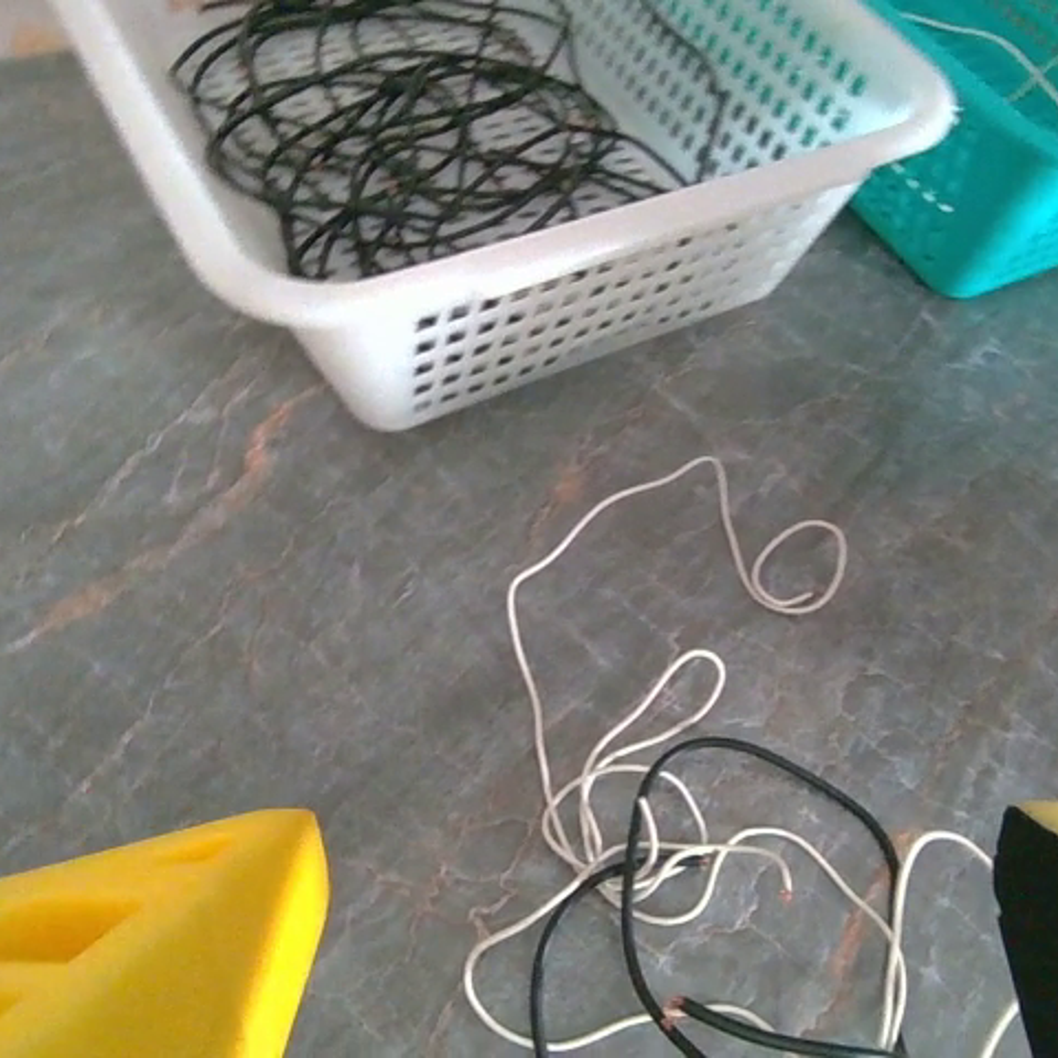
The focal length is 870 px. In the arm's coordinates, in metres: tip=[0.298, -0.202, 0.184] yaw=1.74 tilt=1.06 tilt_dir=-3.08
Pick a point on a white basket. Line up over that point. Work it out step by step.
White basket: at (834, 98)
Where the gripper would land: (550, 1009)
Offset right in the image ≈ 0.090 m
Offset up in the image ≈ 0.311 m
Image right, in the arm's axes = (cos(yaw), sin(yaw)) = (cos(1.74), sin(1.74)) = (-0.168, 0.986)
Image up, in the arm's axes = (-sin(yaw), cos(yaw)) = (-0.986, -0.168)
Move = offset right × image right + offset up × image up = 0.090 × (-0.168, 0.986) + 0.311 × (-0.986, -0.168) = (-0.322, 0.036) m
New position = tip + move = (0.298, -0.202) + (-0.322, 0.036) = (-0.024, -0.166) m
Length of the move = √((-0.322)² + 0.036²) = 0.324 m
Lined up to begin with (within 0.02 m)? 0.324 ≥ 0.02, so no
